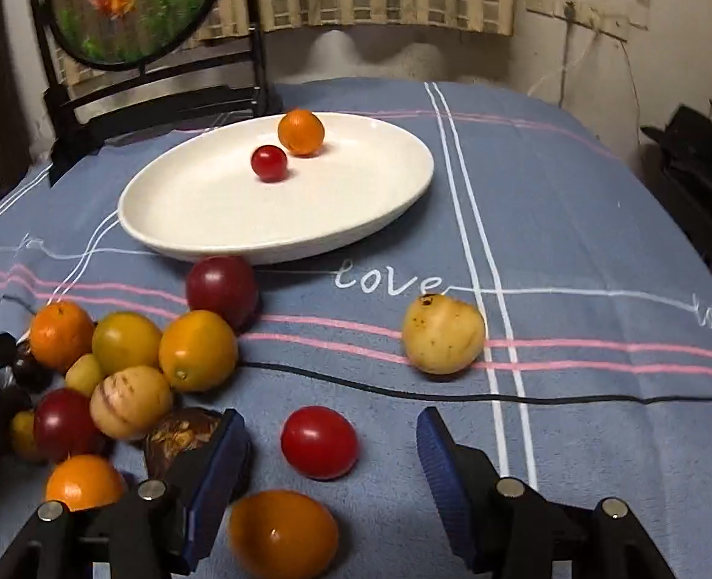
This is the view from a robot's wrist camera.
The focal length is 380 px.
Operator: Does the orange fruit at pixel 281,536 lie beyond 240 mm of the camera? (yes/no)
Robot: no
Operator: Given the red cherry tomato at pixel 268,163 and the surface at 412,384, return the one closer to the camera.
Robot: surface at 412,384
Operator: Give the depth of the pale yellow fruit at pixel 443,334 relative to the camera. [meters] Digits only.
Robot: 0.158
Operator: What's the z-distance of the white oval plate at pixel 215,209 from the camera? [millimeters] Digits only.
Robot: 284
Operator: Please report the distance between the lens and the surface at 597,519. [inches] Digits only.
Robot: 2.3
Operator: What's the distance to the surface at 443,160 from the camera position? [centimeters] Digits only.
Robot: 32.2
